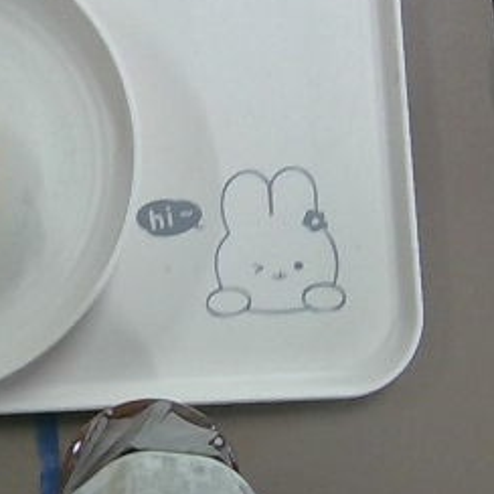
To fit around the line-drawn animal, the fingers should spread 5.0 cm.
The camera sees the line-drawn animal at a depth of 41.0 cm.
